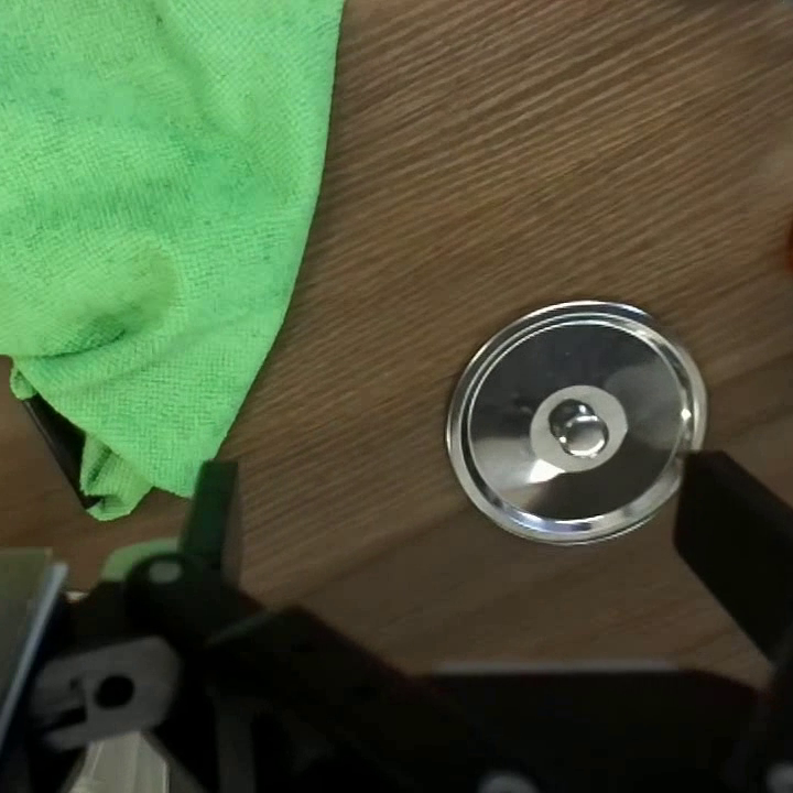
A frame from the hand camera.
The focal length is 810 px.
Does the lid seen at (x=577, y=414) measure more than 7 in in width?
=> No.
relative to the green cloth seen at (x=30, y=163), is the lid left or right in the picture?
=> Right.
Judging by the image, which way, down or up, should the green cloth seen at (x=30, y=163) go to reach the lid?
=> Down.
